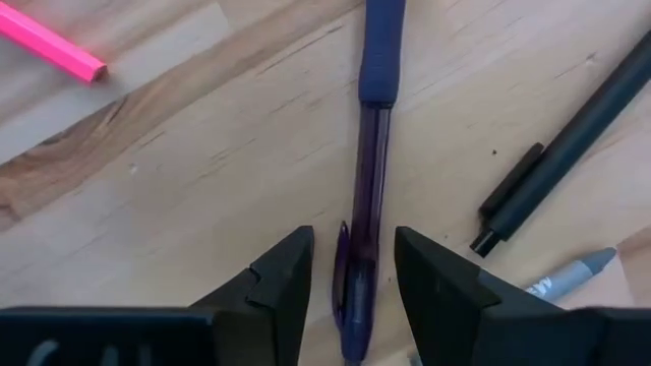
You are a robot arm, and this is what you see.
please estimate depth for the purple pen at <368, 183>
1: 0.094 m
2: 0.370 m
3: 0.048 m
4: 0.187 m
1
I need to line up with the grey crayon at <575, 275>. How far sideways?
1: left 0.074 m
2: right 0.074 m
2
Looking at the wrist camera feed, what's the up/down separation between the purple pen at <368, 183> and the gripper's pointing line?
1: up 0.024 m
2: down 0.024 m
1
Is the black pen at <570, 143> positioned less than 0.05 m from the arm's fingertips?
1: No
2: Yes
1
